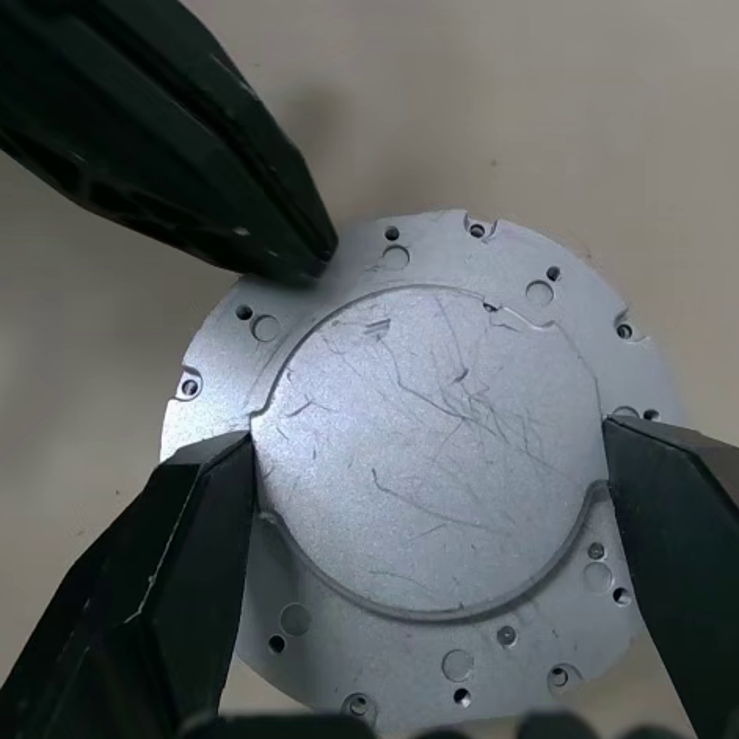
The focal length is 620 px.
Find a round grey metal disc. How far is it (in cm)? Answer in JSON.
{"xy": [424, 393], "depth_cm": 10.1}
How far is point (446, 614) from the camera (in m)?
0.094
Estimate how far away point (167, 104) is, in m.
0.084
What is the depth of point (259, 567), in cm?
9.8
